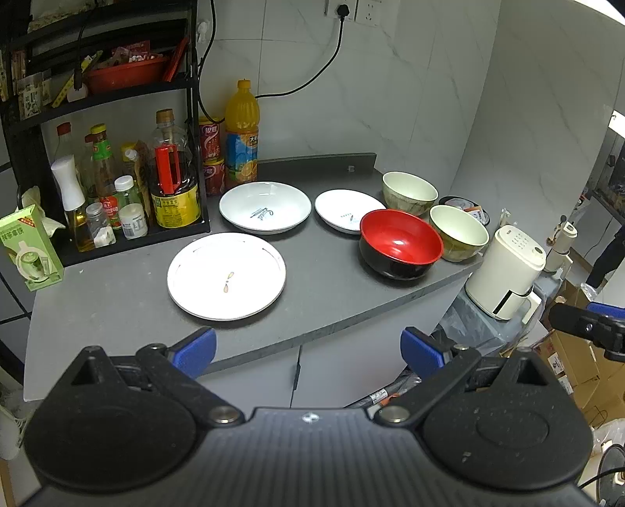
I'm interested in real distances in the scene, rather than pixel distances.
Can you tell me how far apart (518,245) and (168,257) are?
2.947ft

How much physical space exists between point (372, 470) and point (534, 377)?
0.225ft

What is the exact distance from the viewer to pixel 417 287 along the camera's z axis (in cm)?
51.9

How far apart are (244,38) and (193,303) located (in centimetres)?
56.7

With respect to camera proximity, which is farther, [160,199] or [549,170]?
[549,170]

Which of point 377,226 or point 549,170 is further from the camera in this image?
point 549,170

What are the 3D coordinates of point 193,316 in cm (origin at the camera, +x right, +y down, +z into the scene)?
(-17.7, 8.3, 41.3)

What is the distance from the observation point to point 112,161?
1.434 ft

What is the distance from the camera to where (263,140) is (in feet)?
2.300

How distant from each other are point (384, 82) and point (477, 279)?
66.7 cm

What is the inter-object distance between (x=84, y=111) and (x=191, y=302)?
483mm

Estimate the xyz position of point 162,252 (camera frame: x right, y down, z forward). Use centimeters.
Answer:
(-28.2, -1.9, 50.6)

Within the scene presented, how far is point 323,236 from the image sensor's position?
1.966ft

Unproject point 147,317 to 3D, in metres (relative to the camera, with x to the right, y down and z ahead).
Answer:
(-0.253, 0.086, 0.396)

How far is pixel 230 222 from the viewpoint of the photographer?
21.58 inches

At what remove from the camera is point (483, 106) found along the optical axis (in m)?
0.930

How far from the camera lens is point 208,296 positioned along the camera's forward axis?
43.7cm

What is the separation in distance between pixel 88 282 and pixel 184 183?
0.263m

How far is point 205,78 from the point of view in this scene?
1.718 feet

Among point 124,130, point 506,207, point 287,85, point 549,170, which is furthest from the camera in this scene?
point 506,207

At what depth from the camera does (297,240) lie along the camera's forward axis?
578mm

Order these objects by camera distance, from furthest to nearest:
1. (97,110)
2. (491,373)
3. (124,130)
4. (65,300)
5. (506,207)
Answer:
1. (506,207)
2. (124,130)
3. (97,110)
4. (65,300)
5. (491,373)

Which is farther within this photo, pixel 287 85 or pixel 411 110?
pixel 411 110
